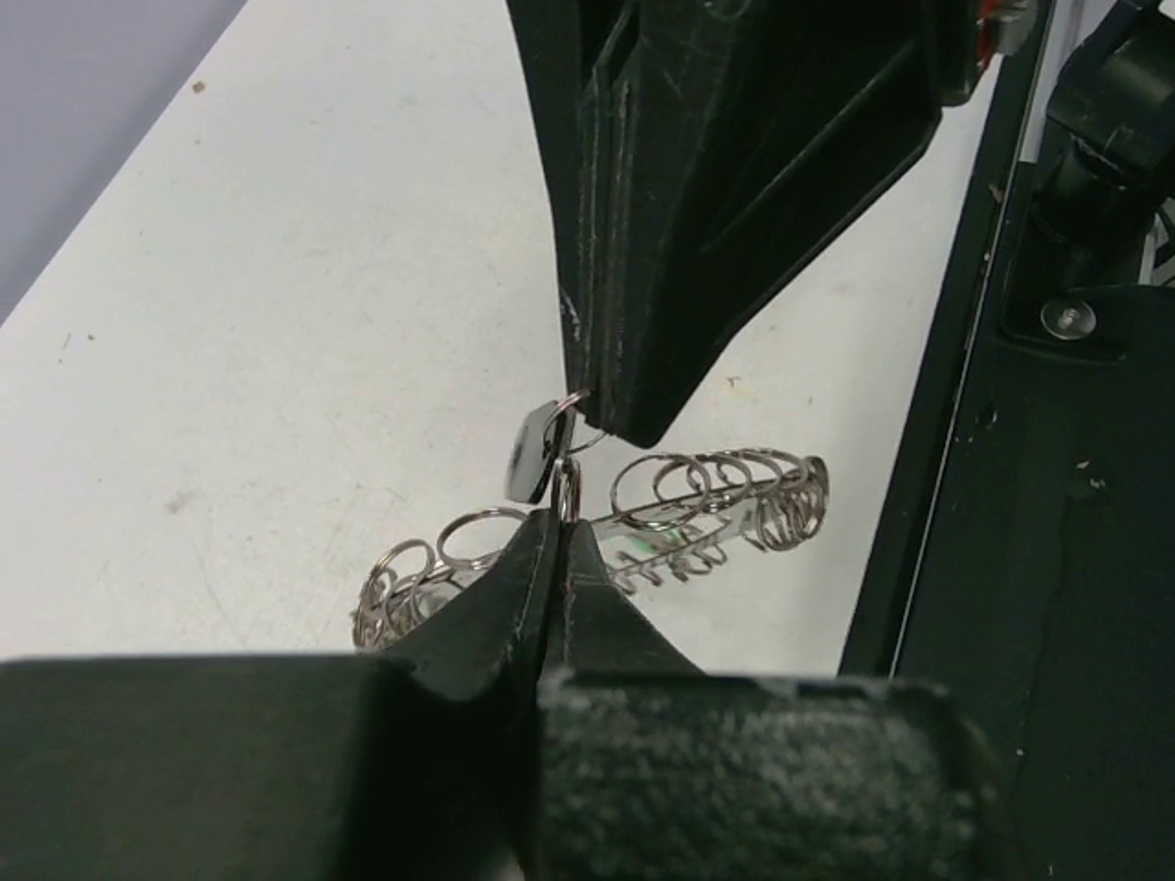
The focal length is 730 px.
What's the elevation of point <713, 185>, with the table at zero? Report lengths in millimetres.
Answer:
332
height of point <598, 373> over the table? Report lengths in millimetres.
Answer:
303
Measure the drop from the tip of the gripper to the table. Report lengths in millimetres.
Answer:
276
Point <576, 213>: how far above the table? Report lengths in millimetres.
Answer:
326
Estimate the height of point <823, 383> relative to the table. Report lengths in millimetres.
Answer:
0
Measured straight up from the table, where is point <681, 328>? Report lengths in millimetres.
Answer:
311
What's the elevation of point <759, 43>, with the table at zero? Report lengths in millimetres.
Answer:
350
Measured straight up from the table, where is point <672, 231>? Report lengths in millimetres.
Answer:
329
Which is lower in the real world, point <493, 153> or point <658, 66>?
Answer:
point <493, 153>
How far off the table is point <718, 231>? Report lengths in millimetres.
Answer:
323
